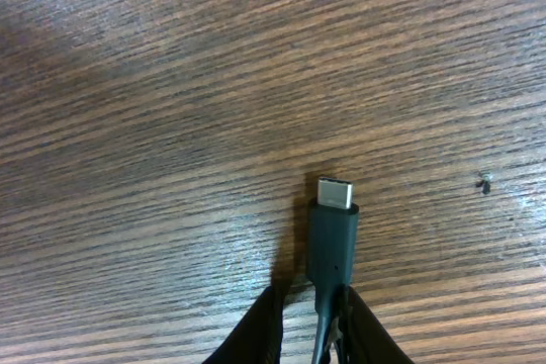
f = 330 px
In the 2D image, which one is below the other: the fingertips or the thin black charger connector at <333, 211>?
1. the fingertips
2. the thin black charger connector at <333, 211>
1
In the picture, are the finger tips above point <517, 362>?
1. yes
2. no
1
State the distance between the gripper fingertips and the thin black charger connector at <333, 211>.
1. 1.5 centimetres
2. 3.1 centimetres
2
